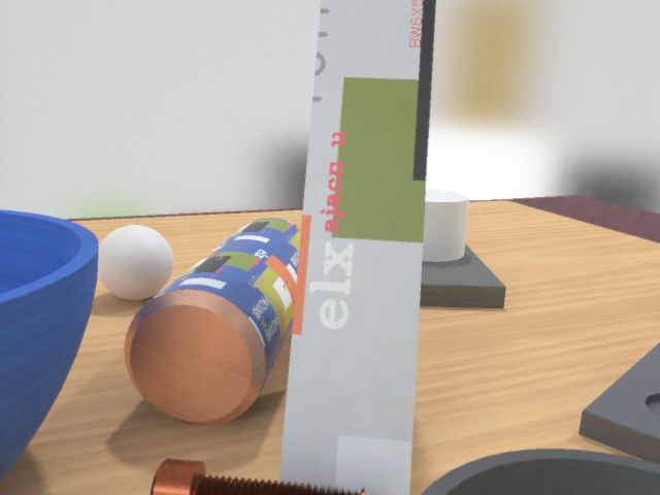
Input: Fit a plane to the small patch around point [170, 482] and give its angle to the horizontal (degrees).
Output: approx. 35°
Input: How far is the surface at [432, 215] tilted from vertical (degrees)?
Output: approx. 0°
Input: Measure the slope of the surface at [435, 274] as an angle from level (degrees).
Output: approx. 0°
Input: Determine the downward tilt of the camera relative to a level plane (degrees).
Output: approx. 15°
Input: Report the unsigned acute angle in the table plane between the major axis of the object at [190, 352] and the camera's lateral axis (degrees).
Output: approx. 82°
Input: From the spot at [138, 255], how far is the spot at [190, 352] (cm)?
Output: approx. 13.4 centimetres
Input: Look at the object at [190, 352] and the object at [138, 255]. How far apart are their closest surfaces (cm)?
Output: approx. 3.3 centimetres
